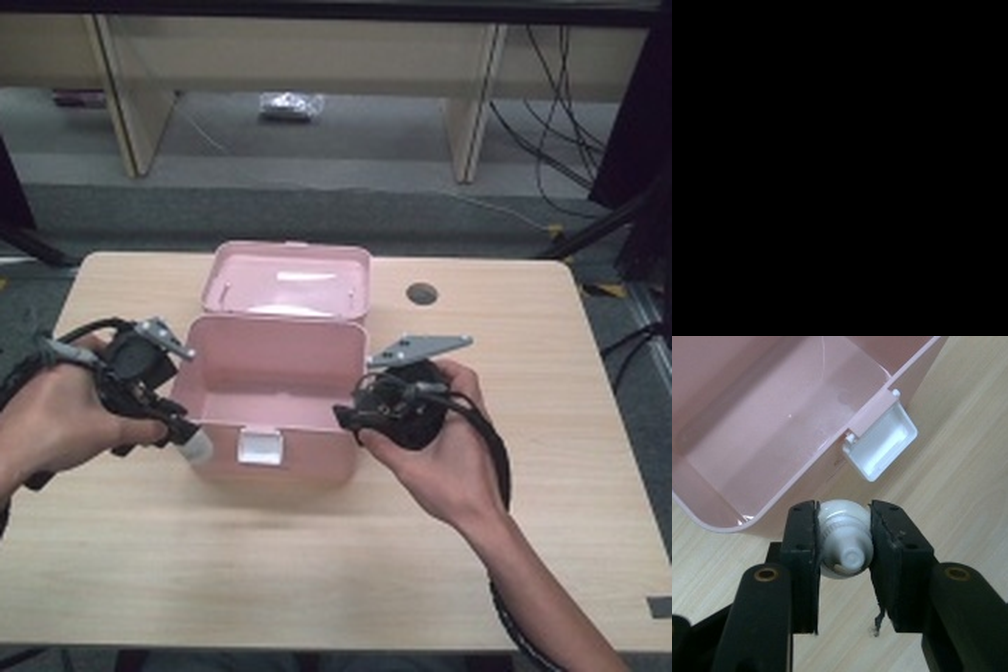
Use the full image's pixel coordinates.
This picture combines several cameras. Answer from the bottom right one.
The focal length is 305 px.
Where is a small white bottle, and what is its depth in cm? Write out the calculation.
Pixel: (842, 539)
Endpoints: (844, 499), (846, 576)
Span in the image = sqrt((846 - 844)^2 + (576 - 499)^2) = 77 px
Physical span: about 2.4 cm
Distance = focal length * physical span / span in the image = 305 * 2.4 / 77 = 9.5 cm
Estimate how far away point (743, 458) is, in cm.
29.6
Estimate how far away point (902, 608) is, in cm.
7.3
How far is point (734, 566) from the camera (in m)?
0.280
